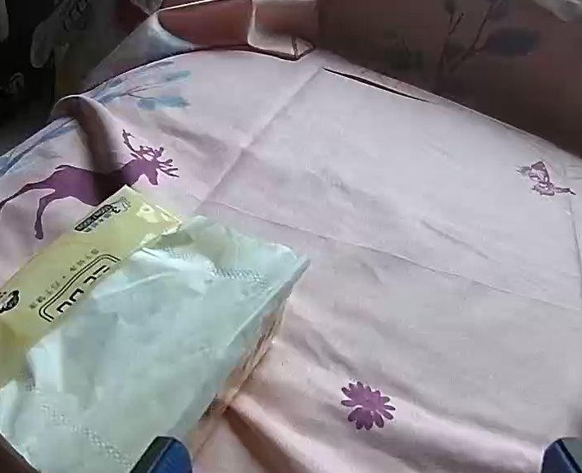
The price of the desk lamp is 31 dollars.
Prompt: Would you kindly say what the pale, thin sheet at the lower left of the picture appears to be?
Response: It appears to be a white tissue.

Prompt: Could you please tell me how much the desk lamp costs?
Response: The desk lamp costs 31 dollars.

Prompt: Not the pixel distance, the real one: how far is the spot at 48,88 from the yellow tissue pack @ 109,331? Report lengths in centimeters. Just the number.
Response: 116.4

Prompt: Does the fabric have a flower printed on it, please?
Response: Yes, it does.

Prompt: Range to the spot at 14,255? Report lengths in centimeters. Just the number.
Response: 23.1

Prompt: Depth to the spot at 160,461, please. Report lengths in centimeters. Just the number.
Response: 9.9

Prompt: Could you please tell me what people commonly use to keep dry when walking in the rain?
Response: An umbrella or raincoat.

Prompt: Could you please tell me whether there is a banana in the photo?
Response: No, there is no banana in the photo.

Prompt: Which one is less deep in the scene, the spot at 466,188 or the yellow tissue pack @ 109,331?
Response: yellow tissue pack @ 109,331

